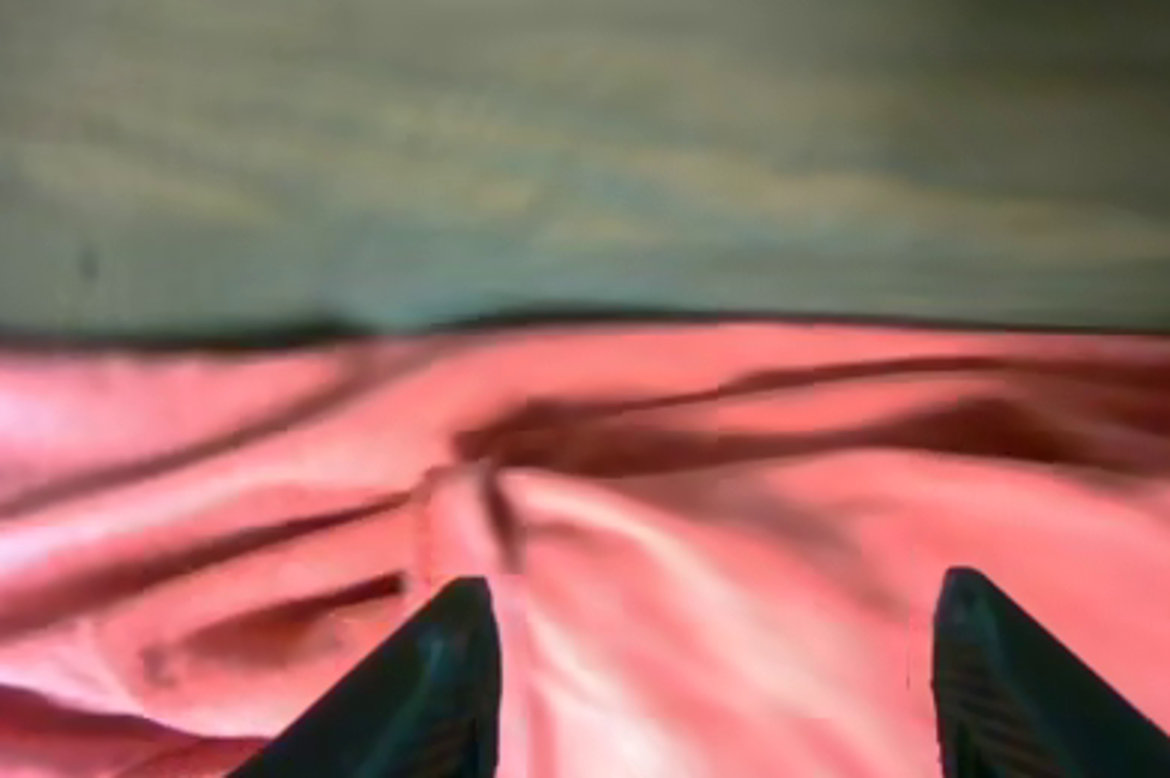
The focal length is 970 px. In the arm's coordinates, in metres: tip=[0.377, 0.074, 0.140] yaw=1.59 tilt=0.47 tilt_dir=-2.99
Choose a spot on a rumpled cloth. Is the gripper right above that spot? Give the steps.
Rumpled cloth: pixel (662, 480)
Going straight down, the gripper lands at: (751, 459)
Error right in the picture ≈ -0.021 m
Error up in the picture ≈ -0.005 m
Picture right, in the arm's axes = (cos(yaw), sin(yaw)) = (cos(1.59), sin(1.59)) = (-0.019, 1.000)
Picture up, in the arm's axes = (-sin(yaw), cos(yaw)) = (-1.000, -0.019)
Move = error right · picture right + error up · picture up = -0.021 · (-0.019, 1.000) + (-0.005) · (-1.000, -0.019) = (0.005, -0.021) m
Goal = tip + move = (0.377, 0.074) + (0.005, -0.021) = (0.382, 0.053) m
Length of the move = √(0.005² + (-0.021)²) = 0.022 m
Lined up (within 0.02 m)? 0.022 ≥ 0.02, so no
